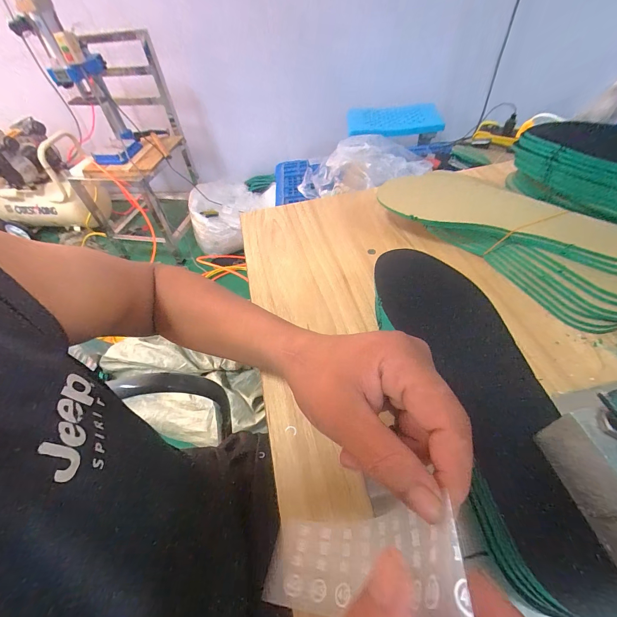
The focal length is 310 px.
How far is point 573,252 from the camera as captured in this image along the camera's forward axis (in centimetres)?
31.6

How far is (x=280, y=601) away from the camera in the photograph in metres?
0.178

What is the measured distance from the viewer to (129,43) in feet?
4.012

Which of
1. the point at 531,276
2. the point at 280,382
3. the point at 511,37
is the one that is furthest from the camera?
the point at 511,37

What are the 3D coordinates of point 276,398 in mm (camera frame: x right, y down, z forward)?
(-30, 84, 283)

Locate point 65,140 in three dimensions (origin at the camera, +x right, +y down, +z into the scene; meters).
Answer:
(-1.245, -0.858, 1.566)

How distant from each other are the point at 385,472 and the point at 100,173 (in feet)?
5.109

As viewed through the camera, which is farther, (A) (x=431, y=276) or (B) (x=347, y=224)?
(B) (x=347, y=224)

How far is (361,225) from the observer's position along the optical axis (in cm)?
44.2

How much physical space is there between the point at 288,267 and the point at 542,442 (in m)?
0.300

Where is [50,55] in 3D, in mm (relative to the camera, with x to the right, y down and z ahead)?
(-877, -860, 1041)

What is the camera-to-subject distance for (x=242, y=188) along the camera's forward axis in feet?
6.078

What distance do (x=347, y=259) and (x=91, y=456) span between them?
319 millimetres

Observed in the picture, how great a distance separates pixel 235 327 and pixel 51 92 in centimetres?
194.9

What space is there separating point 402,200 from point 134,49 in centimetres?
145.4

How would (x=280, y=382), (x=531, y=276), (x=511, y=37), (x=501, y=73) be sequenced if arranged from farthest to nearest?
(x=501, y=73)
(x=511, y=37)
(x=531, y=276)
(x=280, y=382)

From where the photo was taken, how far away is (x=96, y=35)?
1273mm

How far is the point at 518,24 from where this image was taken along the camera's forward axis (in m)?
1.053

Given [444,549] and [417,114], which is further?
[417,114]

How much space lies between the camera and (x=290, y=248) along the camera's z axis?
0.420m

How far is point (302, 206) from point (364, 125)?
1160 mm

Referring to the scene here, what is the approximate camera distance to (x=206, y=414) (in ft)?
2.789

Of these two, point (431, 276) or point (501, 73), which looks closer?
point (431, 276)
